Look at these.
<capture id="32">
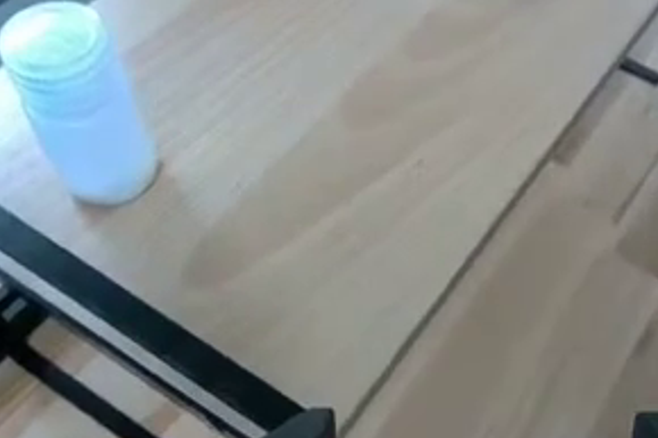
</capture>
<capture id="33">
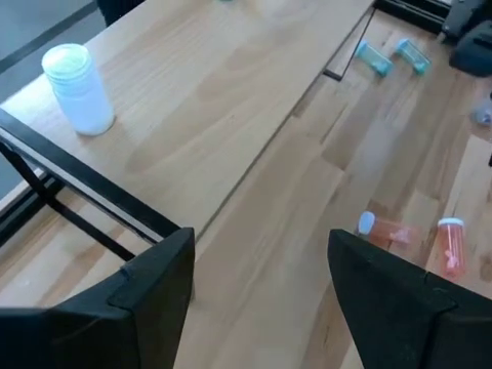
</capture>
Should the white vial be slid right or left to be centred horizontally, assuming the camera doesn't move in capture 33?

Right.

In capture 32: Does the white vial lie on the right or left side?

Left.

